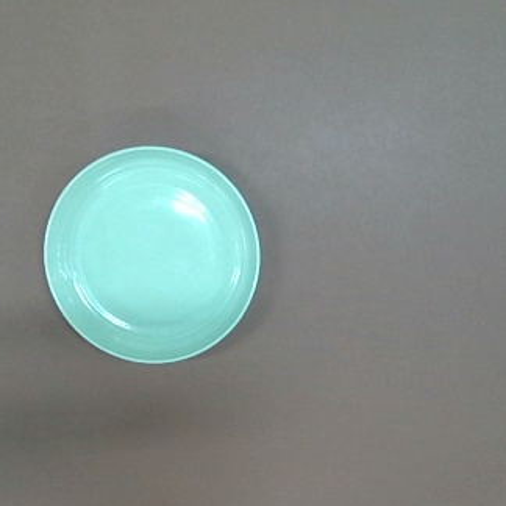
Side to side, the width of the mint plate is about 19.9 cm.
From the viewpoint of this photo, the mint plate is 57.6 cm away.
